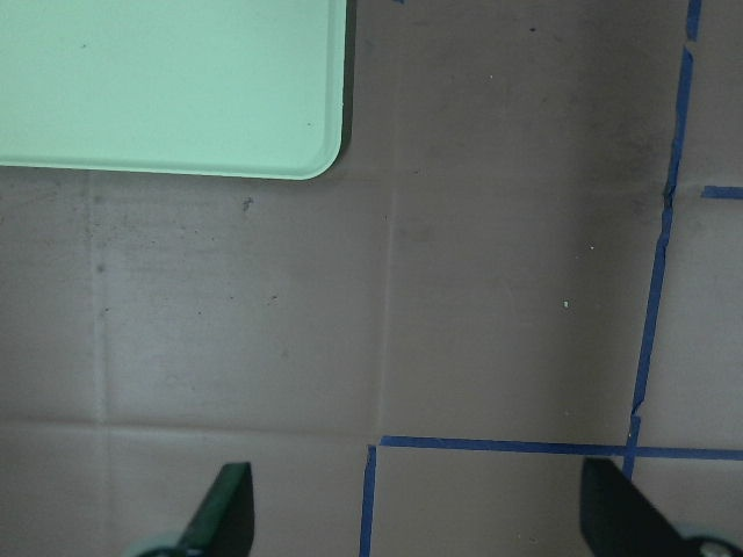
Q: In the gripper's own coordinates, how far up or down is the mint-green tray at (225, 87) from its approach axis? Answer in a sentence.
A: The TCP, moving up or down in the gripper frame to center on the mint-green tray at (225, 87), needs to go 183 mm up.
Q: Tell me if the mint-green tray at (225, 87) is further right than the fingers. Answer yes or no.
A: no
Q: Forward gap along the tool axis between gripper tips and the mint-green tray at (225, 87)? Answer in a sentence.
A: The along-axis distance from the fingertips to the mint-green tray at (225, 87) works out to 289 mm.
